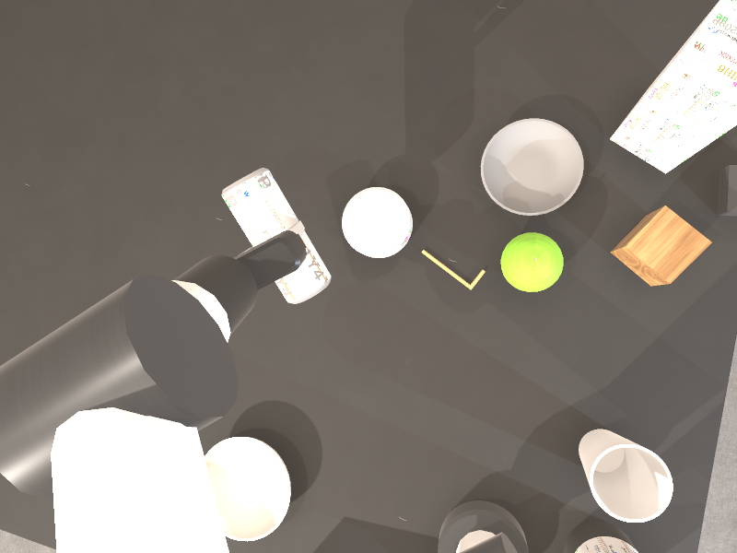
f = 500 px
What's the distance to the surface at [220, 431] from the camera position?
66.4 cm
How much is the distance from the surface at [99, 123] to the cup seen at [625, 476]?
83.0 cm
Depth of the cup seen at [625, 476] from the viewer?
53.7 cm
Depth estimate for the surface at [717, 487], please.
115.1 cm
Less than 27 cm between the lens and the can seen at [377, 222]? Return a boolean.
False
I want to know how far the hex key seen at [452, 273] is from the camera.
61.0 cm
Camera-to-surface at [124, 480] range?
18.5 cm
